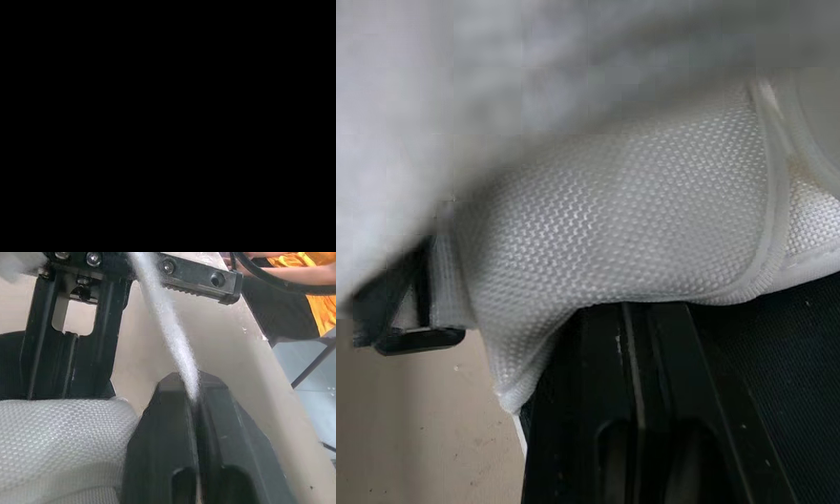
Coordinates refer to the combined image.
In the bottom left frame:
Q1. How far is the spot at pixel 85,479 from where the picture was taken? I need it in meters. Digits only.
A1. 0.07

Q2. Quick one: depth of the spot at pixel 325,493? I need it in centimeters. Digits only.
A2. 17

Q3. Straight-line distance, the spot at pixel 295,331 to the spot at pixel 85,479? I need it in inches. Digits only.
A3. 37

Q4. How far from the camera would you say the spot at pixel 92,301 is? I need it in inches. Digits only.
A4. 5

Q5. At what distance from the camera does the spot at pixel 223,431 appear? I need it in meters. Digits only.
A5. 0.06

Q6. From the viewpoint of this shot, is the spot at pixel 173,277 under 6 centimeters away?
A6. no

